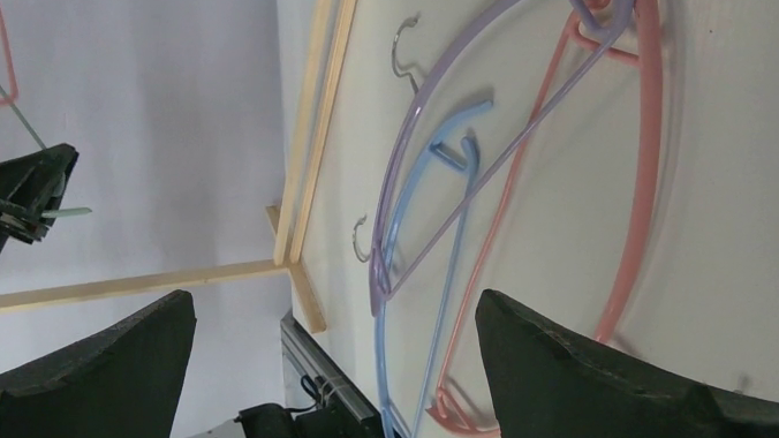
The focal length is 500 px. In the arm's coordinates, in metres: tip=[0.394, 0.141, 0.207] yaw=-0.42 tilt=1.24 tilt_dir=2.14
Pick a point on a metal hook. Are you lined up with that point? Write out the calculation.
Metal hook: at (409, 22)
Going straight down, the gripper lands at: (741, 222)
Gap right in the image ≈ -0.301 m
Gap up in the image ≈ 0.101 m
Image right, in the arm's axes = (cos(yaw), sin(yaw)) = (cos(-0.42), sin(-0.42)) = (0.913, -0.408)
Image up, in the arm's axes = (-sin(yaw), cos(yaw)) = (0.408, 0.913)
Move = gap right × image right + gap up × image up = -0.301 × (0.913, -0.408) + 0.101 × (0.408, 0.913) = (-0.234, 0.215) m
New position = tip + move = (0.394, 0.141) + (-0.234, 0.215) = (0.160, 0.356) m
Length of the move = √((-0.234)² + 0.215²) = 0.318 m
Lined up (within 0.02 m)? 0.318 ≥ 0.02, so no
